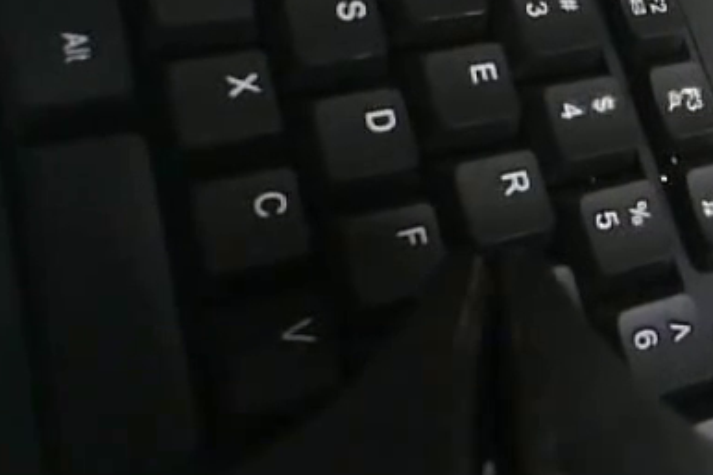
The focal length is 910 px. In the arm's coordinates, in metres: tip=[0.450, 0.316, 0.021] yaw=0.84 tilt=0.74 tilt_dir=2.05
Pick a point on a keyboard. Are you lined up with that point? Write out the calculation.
Keyboard: at (290, 4)
Spot straight below the gripper: (457, 371)
Offset right in the picture ≈ -0.028 m
Offset up in the picture ≈ 0.055 m
Picture right, in the arm's axes = (cos(yaw), sin(yaw)) = (cos(0.84), sin(0.84)) = (0.667, 0.745)
Picture up, in the arm's axes = (-sin(yaw), cos(yaw)) = (-0.745, 0.667)
Move = offset right × picture right + offset up × picture up = -0.028 × (0.667, 0.745) + 0.055 × (-0.745, 0.667) = (-0.060, 0.016) m
New position = tip + move = (0.450, 0.316) + (-0.060, 0.016) = (0.390, 0.332) m
Length of the move = √((-0.060)² + 0.016²) = 0.062 m
Lined up (within 0.02 m)? 0.062 ≥ 0.02, so no
